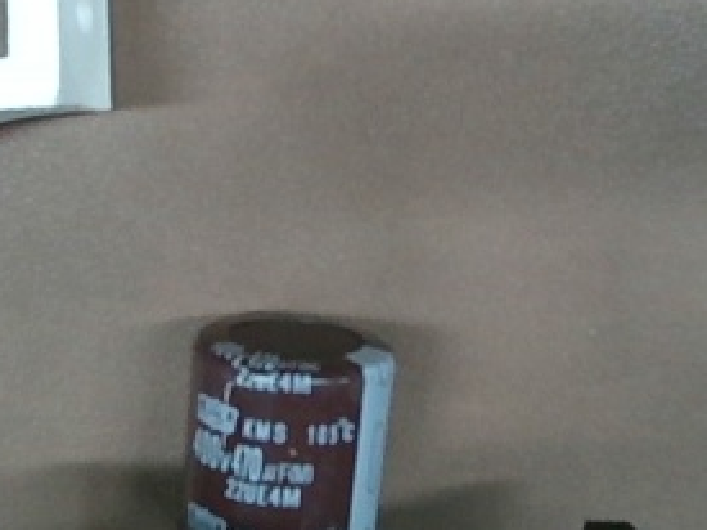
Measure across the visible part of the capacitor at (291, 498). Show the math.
True span ≈ 2.8 cm
Edges: (187, 489), (379, 506)
Apparent span = √((379 − 187)² + (506 − 489)²) = 193 px
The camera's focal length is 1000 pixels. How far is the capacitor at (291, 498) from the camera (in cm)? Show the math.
Distance = focal length × true span / apparent span = 1000 × 2.8 / 193 = 14.5 cm
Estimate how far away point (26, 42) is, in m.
0.132
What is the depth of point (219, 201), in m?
0.160
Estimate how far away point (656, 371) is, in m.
0.163
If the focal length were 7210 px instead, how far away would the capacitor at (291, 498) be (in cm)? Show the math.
Distance = focal length × true span / apparent span = 7210 × 2.8 / 193 = 104.6 cm
